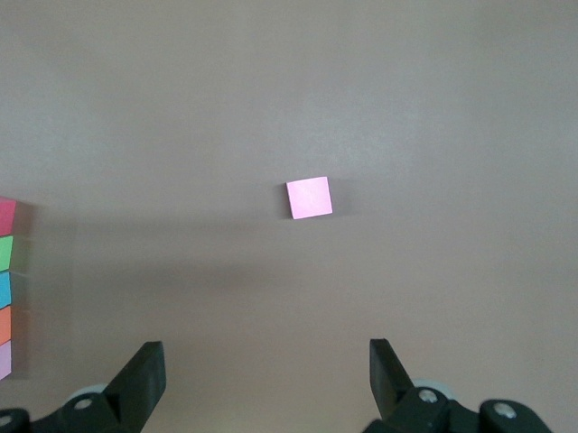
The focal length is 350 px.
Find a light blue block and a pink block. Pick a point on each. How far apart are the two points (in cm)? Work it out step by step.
Light blue block: pixel (4, 277), depth ≈ 60.1 cm
Pink block: pixel (310, 198), depth ≈ 54.8 cm
Offset in the image plane ≈ 54.3 cm
Depth offset = 60.1 - 54.8 = 5.3 cm
Straight-line distance = sqrt(offset in the image plane^2 + depth offset^2) = sqrt(54.3^2 + 5.3^2) = 54.6 cm
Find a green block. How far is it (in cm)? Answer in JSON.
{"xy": [4, 241], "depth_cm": 58.6}
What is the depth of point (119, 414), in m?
0.11
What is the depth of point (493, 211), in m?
0.62
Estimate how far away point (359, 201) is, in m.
0.61
